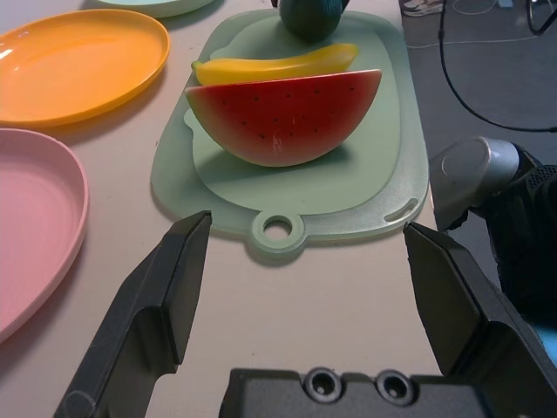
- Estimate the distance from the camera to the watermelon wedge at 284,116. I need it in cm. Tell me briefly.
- 22.2 cm or so.
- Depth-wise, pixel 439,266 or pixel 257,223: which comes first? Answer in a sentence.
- That's pixel 439,266.
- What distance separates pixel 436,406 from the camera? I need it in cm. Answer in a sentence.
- The depth is 5.7 cm.
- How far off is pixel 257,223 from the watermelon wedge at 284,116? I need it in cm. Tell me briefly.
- Roughly 7.1 cm.
